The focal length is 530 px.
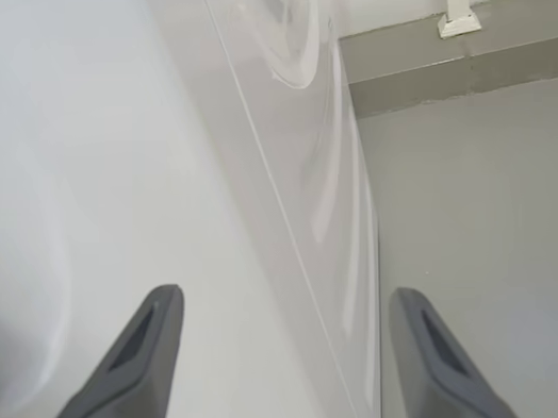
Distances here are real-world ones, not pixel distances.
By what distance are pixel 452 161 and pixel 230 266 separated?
589 millimetres

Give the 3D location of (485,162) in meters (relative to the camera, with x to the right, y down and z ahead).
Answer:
(0.277, -0.062, 0.701)

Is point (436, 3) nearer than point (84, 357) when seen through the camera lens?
No

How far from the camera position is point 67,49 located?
0.155 metres

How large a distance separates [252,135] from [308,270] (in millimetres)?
87

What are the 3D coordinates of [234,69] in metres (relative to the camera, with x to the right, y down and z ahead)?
(-0.017, -0.054, 0.203)

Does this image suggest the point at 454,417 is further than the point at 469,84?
No

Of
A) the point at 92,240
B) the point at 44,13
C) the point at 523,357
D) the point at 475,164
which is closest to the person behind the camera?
the point at 44,13

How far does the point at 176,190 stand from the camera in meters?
0.184

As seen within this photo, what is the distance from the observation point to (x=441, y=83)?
802 millimetres

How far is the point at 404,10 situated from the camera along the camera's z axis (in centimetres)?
86.3

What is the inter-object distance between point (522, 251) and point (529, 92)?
33.8cm

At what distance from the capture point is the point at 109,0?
0.474 feet

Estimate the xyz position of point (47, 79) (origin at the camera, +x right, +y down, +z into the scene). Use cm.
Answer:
(-7.3, -4.1, 16.2)

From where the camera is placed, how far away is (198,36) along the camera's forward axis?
17.3cm

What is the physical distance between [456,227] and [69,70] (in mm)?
548

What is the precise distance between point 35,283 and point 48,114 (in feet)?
0.374

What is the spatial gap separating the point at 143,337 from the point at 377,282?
19.88 inches

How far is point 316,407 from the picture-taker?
262 millimetres

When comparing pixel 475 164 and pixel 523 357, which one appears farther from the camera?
pixel 475 164

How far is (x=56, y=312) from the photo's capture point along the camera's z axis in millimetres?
248

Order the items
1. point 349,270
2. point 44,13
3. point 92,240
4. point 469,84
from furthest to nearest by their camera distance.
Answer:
point 469,84 → point 349,270 → point 92,240 → point 44,13

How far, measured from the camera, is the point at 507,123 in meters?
0.750
